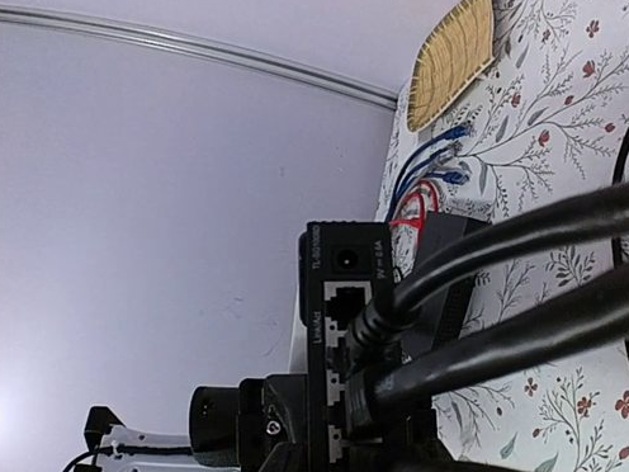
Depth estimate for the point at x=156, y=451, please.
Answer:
12.8 in.
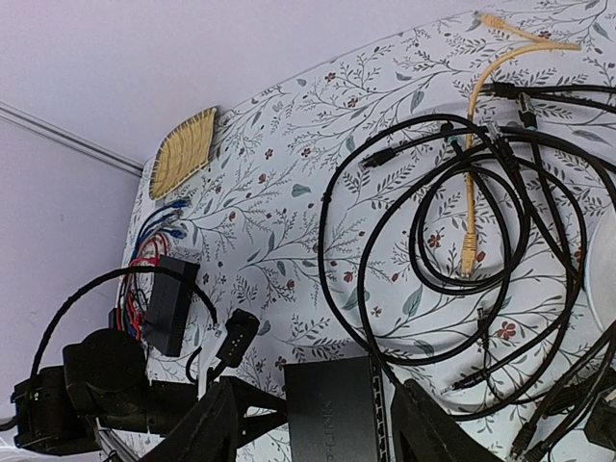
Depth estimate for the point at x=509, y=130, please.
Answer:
9.7 in.
